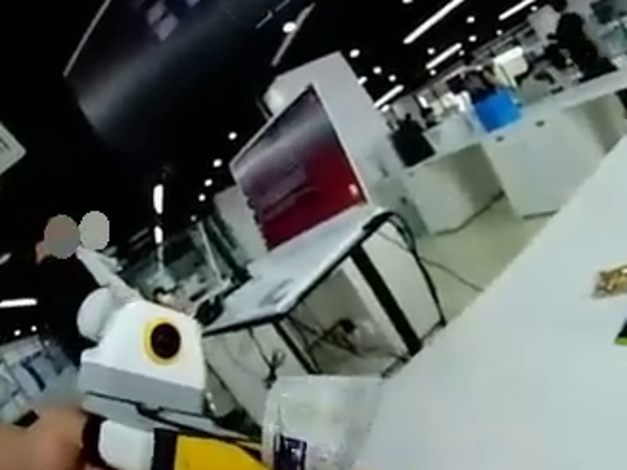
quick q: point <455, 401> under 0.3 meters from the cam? No
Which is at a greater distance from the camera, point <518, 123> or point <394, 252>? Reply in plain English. Of point <518, 123> and point <394, 252>, the more remote from the camera is point <518, 123>.
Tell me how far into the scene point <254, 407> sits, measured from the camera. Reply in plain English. The camera sees point <254, 407> at a depth of 1.77 meters.
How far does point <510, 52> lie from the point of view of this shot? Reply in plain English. Seen from the camera, point <510, 52> lies at a depth of 4.75 meters.
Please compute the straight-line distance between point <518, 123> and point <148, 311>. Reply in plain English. A straight line from point <518, 123> to point <148, 311> would be 2.97 meters long.
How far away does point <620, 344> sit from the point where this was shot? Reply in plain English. Point <620, 344> lies at roughly 0.30 meters from the camera.
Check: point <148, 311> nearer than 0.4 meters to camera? Yes
